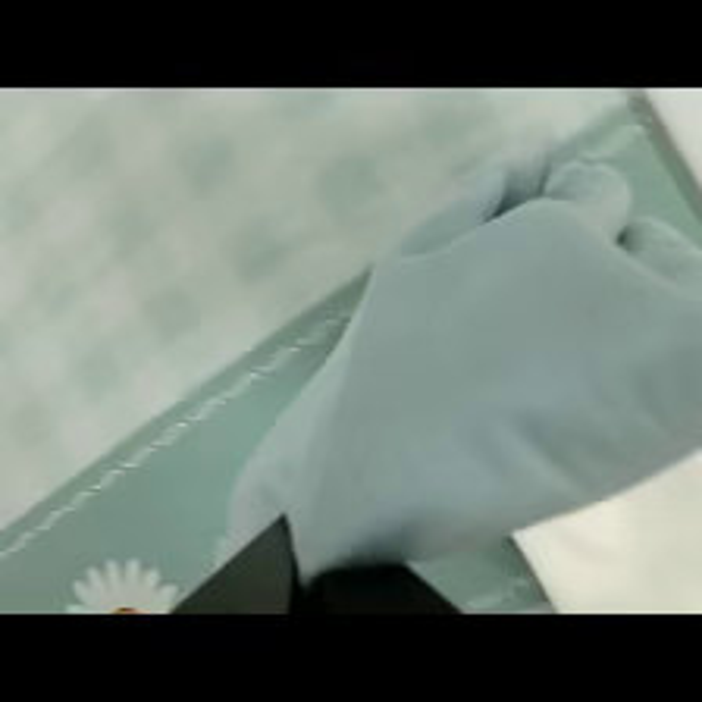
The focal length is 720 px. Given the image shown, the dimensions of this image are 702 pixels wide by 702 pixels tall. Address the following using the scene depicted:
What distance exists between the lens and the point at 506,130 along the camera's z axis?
1.464 ft

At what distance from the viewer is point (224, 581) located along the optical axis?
0.469ft

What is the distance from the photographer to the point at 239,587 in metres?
0.141

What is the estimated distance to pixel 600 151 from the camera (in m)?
0.430

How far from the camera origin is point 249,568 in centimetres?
15.1

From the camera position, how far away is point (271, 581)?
14.5 cm
